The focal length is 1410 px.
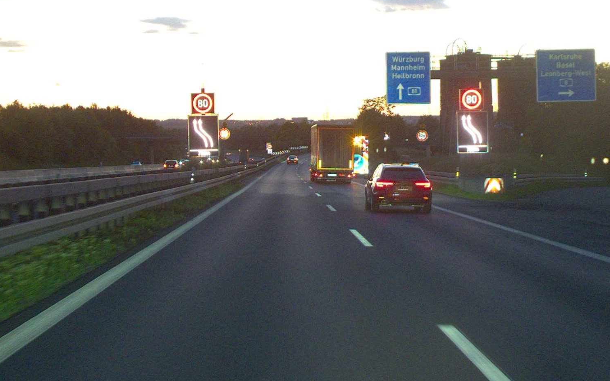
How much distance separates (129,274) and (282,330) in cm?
606

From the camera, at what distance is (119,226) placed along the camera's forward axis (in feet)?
90.0

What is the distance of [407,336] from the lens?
39.6 feet

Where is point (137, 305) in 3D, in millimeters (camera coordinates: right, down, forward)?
(-1724, 1176, 14478)

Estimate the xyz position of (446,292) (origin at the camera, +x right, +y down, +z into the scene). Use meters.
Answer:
(1.62, 1.16, 16.13)

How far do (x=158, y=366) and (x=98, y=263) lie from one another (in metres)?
9.62

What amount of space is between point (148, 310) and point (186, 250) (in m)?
9.03

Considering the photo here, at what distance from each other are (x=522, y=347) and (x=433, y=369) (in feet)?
4.86

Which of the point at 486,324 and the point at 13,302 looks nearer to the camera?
the point at 486,324

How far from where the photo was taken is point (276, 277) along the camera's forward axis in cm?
1786

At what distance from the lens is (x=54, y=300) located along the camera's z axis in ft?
50.0

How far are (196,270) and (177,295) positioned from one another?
3442 millimetres

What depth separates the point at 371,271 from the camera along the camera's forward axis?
19.1 metres

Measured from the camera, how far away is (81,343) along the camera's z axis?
37.8 ft

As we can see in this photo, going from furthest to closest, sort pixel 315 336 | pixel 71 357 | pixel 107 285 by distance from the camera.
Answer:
pixel 107 285, pixel 315 336, pixel 71 357

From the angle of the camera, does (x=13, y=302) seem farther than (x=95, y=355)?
Yes

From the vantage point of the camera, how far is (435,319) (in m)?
13.3

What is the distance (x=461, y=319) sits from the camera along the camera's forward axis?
13.3m

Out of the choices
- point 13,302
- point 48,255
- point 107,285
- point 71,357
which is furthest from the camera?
point 48,255

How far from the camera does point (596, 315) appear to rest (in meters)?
13.9

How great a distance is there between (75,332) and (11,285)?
9.02 feet

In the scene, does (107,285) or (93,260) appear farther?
(93,260)

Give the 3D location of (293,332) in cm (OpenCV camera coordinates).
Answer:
(-10, 123, 1221)
